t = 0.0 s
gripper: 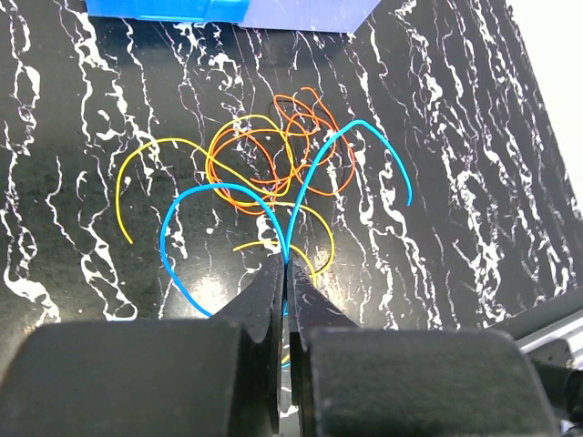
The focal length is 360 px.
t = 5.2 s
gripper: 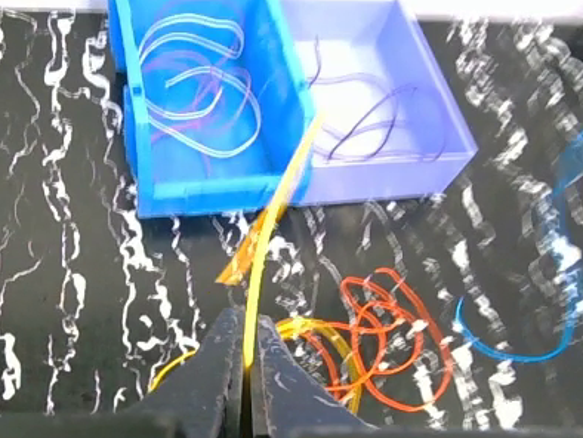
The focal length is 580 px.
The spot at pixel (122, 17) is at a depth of 49.7 centimeters.
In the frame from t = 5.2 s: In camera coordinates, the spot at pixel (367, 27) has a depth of 69.6 centimeters.
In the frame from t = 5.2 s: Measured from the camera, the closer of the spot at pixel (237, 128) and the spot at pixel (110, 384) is the spot at pixel (110, 384).
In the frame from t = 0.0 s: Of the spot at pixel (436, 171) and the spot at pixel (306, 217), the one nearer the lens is the spot at pixel (306, 217).
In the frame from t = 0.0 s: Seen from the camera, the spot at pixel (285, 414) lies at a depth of 35.1 centimeters.
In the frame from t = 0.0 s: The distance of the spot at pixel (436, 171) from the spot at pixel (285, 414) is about 36.3 centimeters.
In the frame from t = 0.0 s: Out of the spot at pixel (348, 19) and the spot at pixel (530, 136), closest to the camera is the spot at pixel (348, 19).
